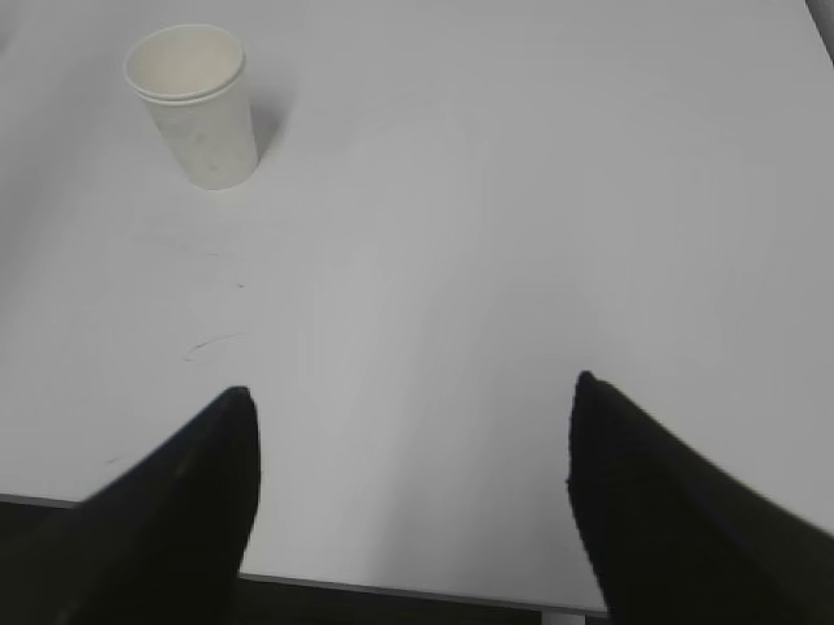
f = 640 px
1. With pixel rows counted downward from the top edge, which has the smaller row number, the faint dark scratch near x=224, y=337 or the cup?
the cup
2. Which side of the cup do I put my fingers on to slide it farther from the gripper, right or left, in the camera view?
right
3. Which image half, right or left, should the arm drop a lid in so it is on the other side from the cup?
right
